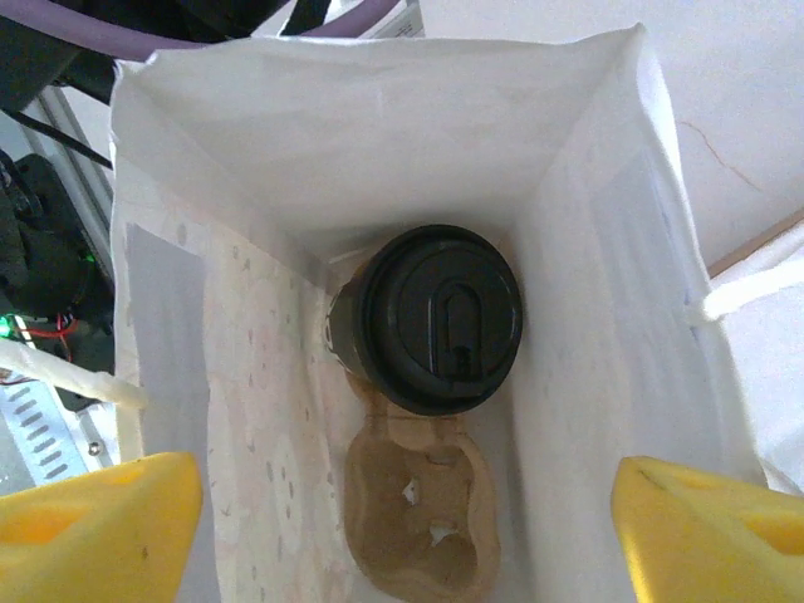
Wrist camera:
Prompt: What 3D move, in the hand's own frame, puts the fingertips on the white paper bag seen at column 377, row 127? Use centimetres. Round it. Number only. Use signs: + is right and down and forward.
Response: -1, -5, 8

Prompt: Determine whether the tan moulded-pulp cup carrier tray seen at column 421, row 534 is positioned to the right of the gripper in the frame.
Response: yep

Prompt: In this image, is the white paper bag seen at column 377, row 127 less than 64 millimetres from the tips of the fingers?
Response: nope

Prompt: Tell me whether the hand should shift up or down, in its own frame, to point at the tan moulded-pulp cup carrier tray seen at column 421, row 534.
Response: down

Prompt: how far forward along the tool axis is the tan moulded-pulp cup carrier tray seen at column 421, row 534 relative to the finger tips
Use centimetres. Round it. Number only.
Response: 15

